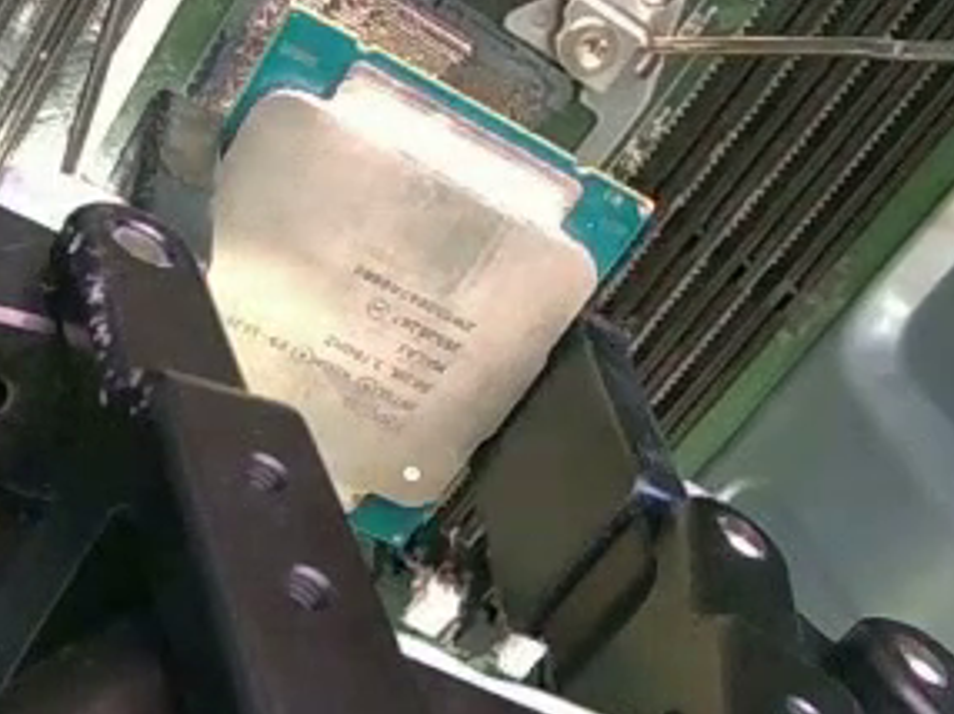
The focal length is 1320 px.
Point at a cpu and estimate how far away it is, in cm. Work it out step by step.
Position in the image: (405, 298)
Endpoints: (214, 185), (531, 383)
Size in the image = sqrt((531 - 214)^2 + (383 - 185)^2) = 374 px
True size: about 4.2 cm
Depth = focal length * true size / size in the image = 1320 * 4.2 / 374 = 14.8 cm
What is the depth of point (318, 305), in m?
0.14
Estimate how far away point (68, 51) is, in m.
0.21
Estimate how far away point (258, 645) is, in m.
0.07
